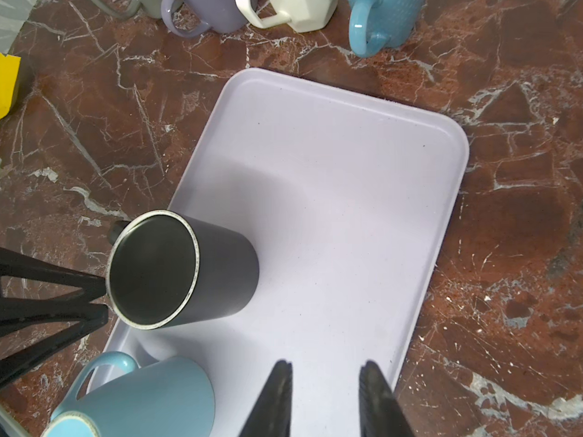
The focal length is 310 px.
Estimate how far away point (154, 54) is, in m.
0.418
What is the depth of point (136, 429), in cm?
21.6
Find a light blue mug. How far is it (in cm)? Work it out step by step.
Position in the image: (140, 402)
Opposite edges: (54, 411), (214, 411)
Span in pixels = 214 - 54 = 160 px
True span: about 11.9 cm
Distance = focal length * true span / span in pixels = 310 * 11.9 / 160 = 23.1 cm
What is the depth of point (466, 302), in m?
0.257
